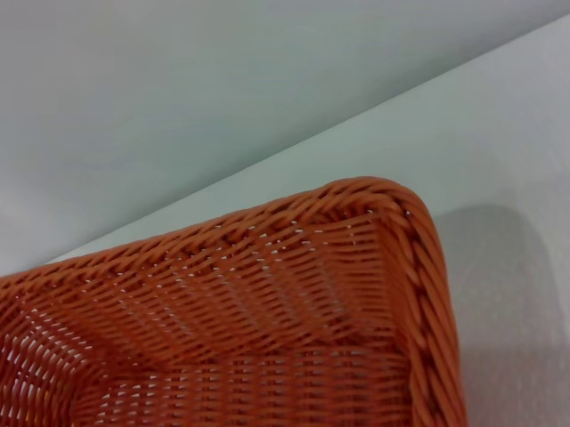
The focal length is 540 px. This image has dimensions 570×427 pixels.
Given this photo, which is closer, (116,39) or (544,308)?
(544,308)

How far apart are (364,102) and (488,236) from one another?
17.4cm

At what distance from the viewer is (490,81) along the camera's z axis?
35.3cm

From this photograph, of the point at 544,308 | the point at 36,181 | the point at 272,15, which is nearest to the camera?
the point at 544,308

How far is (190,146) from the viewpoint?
48.1 centimetres

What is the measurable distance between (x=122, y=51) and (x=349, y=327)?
25.5cm

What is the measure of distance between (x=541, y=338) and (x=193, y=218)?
0.33 m

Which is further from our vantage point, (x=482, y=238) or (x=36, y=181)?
(x=36, y=181)

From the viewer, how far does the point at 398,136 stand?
1.242 feet

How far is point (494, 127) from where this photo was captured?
0.33 metres

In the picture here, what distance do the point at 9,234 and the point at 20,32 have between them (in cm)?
30.8

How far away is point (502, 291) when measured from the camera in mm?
274

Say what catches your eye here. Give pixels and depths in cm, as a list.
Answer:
- basket (267, 329): 33.4 cm

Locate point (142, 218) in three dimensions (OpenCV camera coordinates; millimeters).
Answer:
(-159, 4, 577)

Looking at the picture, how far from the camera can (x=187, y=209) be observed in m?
0.52

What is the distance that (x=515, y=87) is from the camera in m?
0.34

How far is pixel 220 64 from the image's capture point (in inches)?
15.75

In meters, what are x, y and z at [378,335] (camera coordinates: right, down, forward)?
(0.049, 0.068, 0.302)
